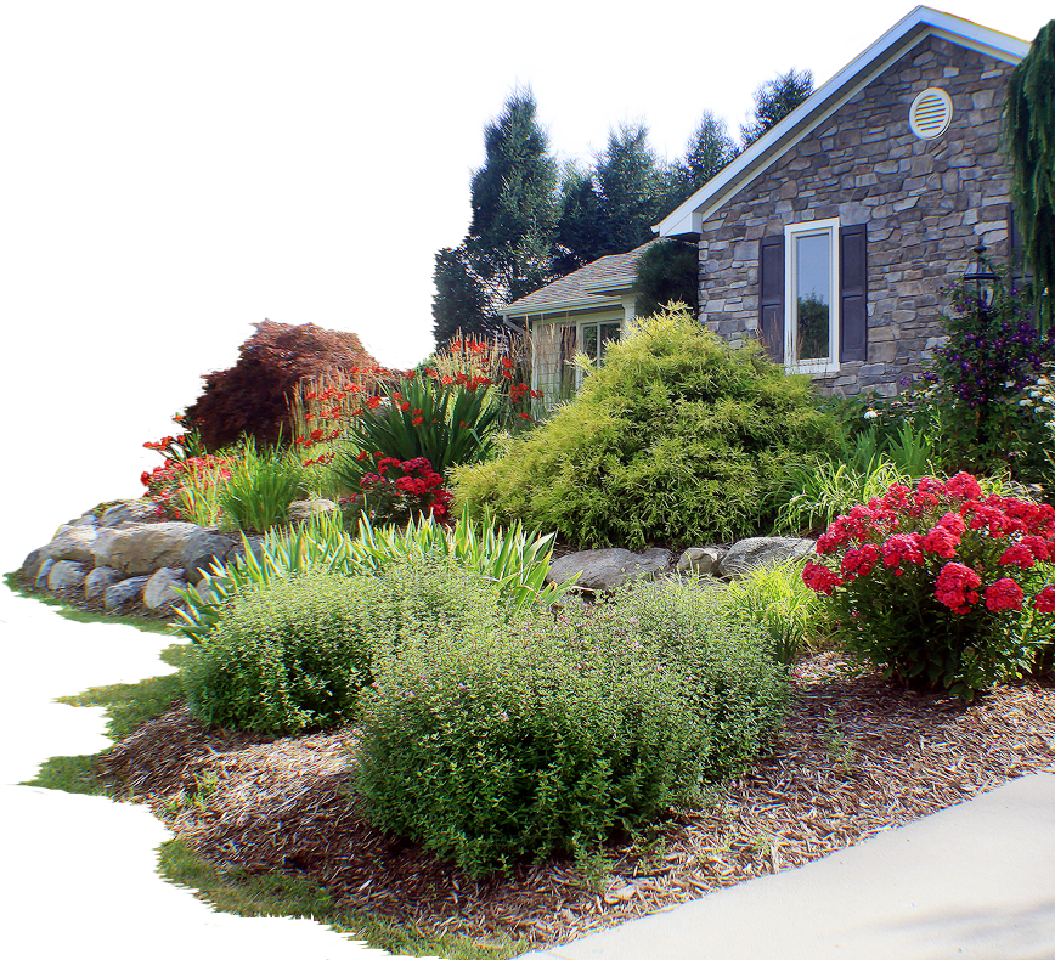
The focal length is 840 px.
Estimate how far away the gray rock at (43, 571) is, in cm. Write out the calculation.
Endpoints: (48, 557), (39, 588)
Real size ≈ 36.1 cm
Size in the image = √((48 − 39)² + (588 − 557)²) = 32 px
Distance from the camera = focal length × real size / size in the image = 840 × 36.1 / 32 = 947.6 cm
